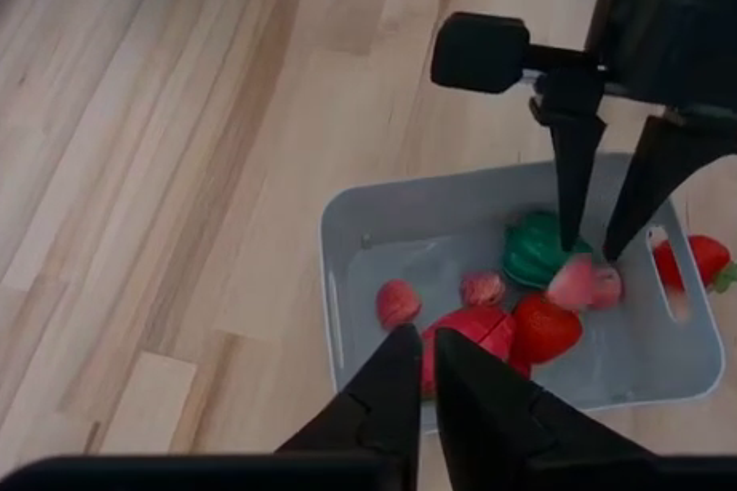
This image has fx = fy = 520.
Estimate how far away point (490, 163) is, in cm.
38.6
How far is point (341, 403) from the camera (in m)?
0.07
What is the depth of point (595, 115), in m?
0.23
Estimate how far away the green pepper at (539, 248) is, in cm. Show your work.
Actual span ≈ 4.0 cm
Endpoints: (519, 221), (556, 272)
Apparent span = √((556 − 519)² + (272 − 221)²) = 63 px
Distance = focal length × actual span / apparent span = 520 × 4.0 / 63 = 33.0 cm
